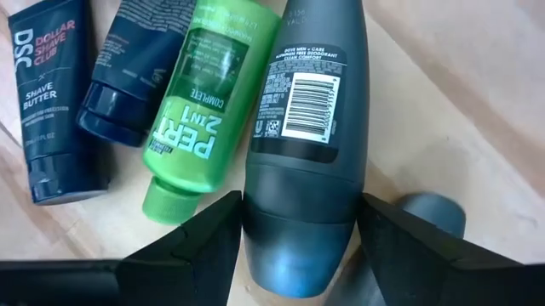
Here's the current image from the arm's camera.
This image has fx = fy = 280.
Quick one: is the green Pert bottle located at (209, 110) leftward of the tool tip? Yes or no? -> yes
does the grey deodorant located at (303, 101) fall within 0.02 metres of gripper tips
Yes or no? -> no
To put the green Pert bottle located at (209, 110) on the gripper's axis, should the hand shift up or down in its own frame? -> up
